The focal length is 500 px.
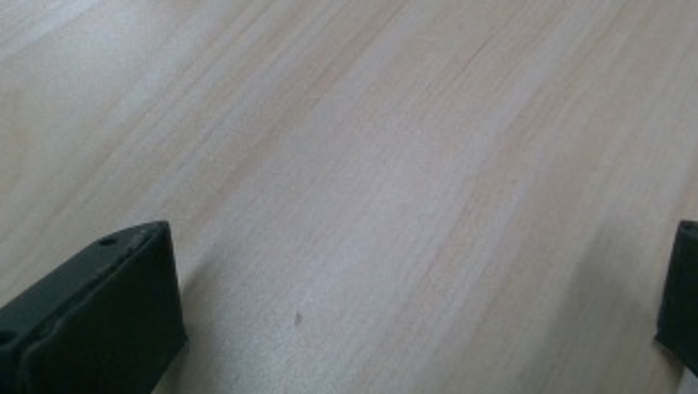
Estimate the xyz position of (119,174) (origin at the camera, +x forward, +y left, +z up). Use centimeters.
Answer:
(11.6, 5.3, 0.5)

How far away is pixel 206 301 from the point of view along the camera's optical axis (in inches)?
3.98

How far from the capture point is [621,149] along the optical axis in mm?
114

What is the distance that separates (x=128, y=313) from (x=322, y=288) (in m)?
0.039

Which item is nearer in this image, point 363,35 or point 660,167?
point 660,167

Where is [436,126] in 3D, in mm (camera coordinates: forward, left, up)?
(119, -21, 17)

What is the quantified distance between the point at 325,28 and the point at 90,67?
0.062m

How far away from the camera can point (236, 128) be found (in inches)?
4.77

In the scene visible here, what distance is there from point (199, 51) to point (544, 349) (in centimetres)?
11.1

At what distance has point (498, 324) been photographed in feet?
0.316

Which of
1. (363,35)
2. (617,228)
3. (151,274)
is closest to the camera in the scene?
(151,274)

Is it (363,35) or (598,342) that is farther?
(363,35)

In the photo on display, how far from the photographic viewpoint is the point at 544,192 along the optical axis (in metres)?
0.110

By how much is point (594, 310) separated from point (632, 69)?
68mm

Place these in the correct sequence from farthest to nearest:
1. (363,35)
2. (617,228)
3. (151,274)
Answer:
(363,35) > (617,228) > (151,274)

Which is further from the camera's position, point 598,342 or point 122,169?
point 122,169

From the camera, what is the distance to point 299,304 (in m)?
0.100

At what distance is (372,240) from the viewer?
0.348 feet

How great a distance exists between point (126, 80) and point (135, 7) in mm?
27

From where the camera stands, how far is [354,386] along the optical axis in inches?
3.62

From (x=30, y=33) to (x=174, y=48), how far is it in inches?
1.60

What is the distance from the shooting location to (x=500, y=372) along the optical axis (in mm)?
92

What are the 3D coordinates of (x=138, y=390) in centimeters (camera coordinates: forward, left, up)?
(7.4, 3.1, -2.9)
